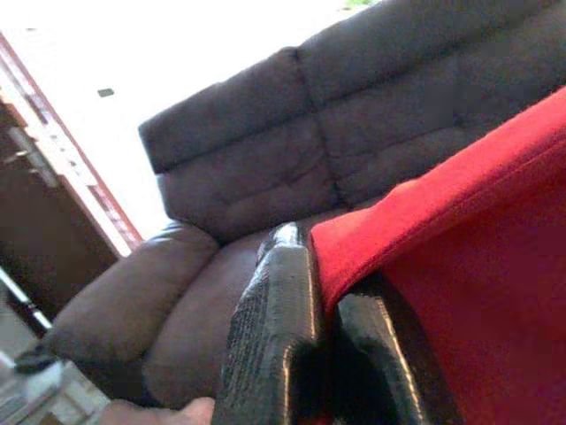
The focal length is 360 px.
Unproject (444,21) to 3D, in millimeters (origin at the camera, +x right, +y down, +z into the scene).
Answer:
(377, -452, 854)

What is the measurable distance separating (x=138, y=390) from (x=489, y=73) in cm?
114.2

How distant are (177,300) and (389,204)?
36.47 inches

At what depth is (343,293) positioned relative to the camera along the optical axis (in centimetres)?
6.4

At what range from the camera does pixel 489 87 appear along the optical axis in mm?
859

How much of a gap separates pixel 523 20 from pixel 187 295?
3.452 ft

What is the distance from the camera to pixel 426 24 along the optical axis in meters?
0.859

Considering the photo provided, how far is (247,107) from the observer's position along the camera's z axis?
1020 mm

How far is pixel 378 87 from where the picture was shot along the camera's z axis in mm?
922

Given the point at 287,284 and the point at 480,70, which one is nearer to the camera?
the point at 287,284

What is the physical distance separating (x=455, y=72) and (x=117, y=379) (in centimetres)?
111.8

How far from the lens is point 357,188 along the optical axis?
977 mm

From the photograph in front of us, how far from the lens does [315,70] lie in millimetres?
943

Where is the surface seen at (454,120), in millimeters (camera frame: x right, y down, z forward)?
(413, -222, 883)

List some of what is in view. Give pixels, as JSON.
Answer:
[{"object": "red cloth", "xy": [459, 231]}]

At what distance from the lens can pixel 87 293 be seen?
0.939 meters

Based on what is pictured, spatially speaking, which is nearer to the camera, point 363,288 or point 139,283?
point 363,288

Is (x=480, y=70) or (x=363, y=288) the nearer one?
(x=363, y=288)
